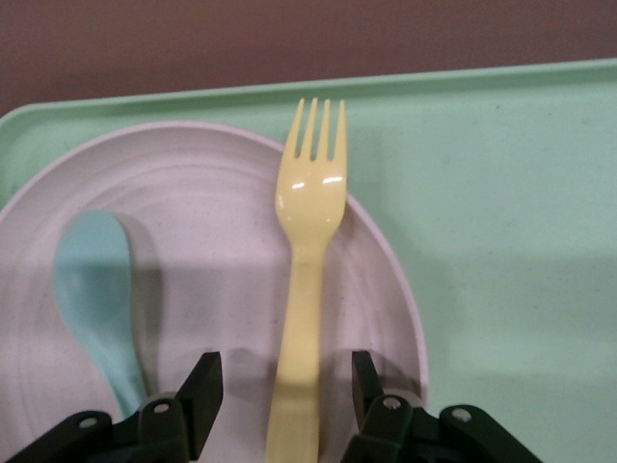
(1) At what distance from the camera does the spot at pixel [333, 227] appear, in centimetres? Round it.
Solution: 14
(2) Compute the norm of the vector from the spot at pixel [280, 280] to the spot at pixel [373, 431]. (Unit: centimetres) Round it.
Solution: 8
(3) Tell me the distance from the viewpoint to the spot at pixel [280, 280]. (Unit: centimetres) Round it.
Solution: 16
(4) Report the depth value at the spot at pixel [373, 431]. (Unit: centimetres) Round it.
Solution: 10
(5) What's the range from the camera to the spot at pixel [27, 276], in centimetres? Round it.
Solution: 17
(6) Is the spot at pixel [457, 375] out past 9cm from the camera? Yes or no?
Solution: yes
